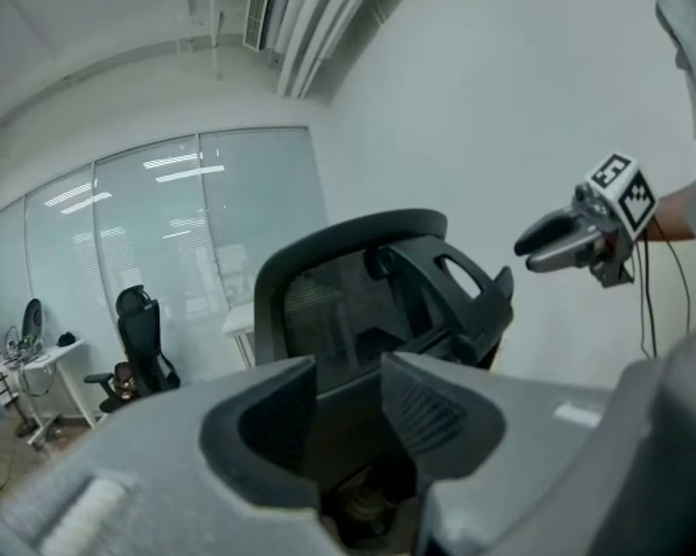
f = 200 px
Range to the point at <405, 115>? About 100.9 centimeters.
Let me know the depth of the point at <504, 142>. About 62.3 centimeters.
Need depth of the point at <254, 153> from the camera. About 147.6 centimeters.
